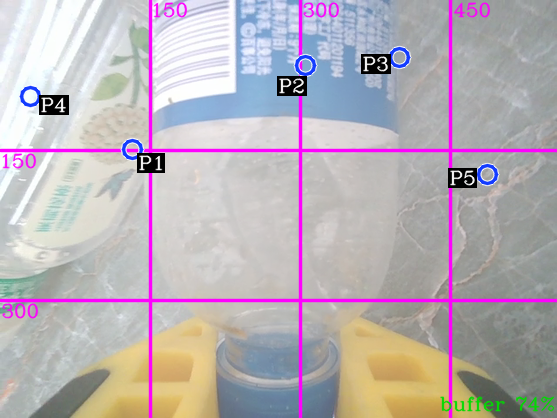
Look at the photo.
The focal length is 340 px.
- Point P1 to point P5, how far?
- 106 mm
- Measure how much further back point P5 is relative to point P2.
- 36 mm
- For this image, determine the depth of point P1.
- 106 mm
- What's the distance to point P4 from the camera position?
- 86 mm
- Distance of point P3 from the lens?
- 105 mm
